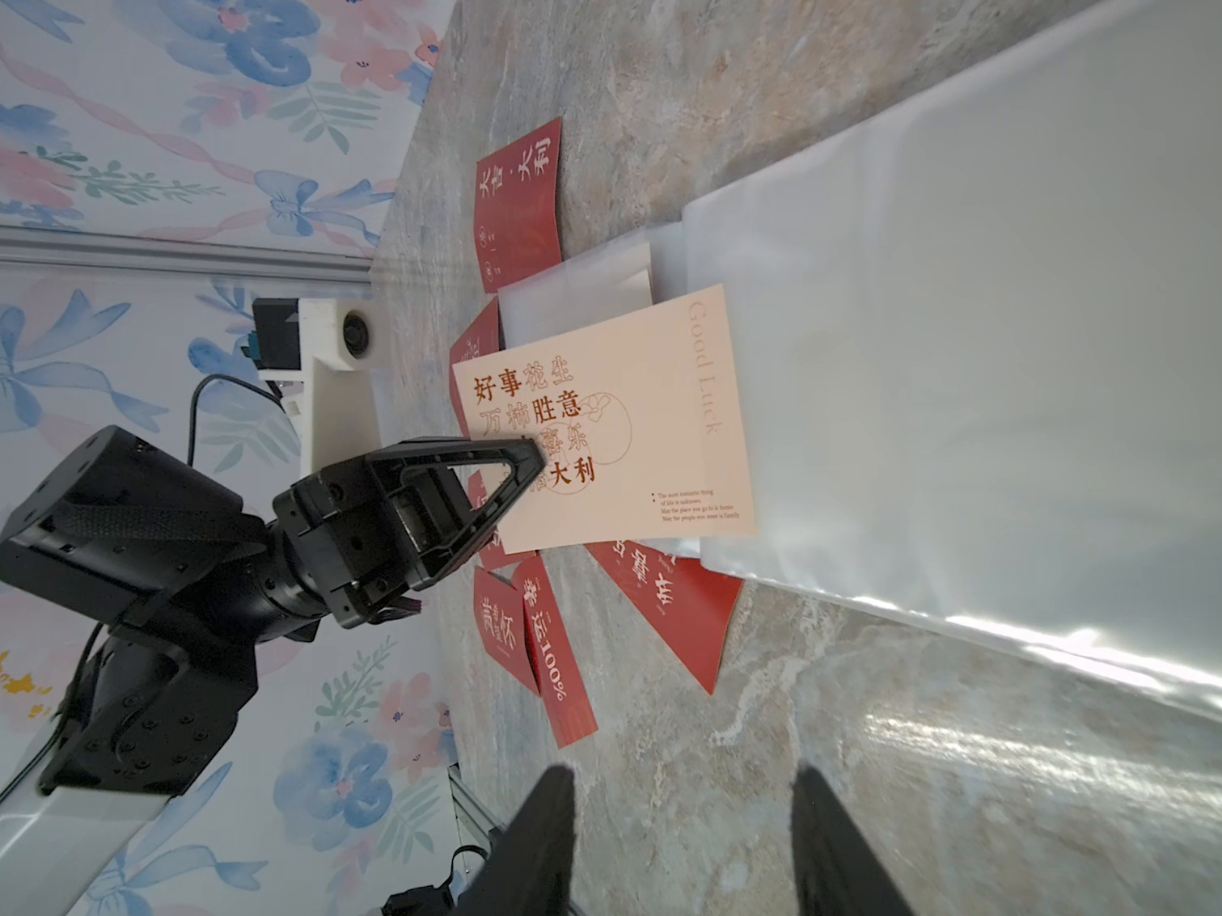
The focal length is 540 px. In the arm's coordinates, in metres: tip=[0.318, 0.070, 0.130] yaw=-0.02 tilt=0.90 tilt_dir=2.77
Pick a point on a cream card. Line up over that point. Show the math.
Cream card: at (620, 392)
Spot straight below the gripper: (970, 621)
Gap right in the picture ≈ -0.147 m
Gap up in the picture ≈ 0.059 m
Picture right, in the arm's axes = (cos(yaw), sin(yaw)) = (cos(-0.02), sin(-0.02)) = (1.000, -0.020)
Picture up, in the arm's axes = (-sin(yaw), cos(yaw)) = (0.020, 1.000)
Move = gap right × picture right + gap up × picture up = -0.147 × (1.000, -0.020) + 0.059 × (0.020, 1.000) = (-0.146, 0.062) m
Target = tip + move = (0.318, 0.070) + (-0.146, 0.062) = (0.172, 0.132) m
Length of the move = √((-0.146)² + 0.062²) = 0.159 m
Lined up before the move (within 0.02 m)? 0.159 ≥ 0.02, so no
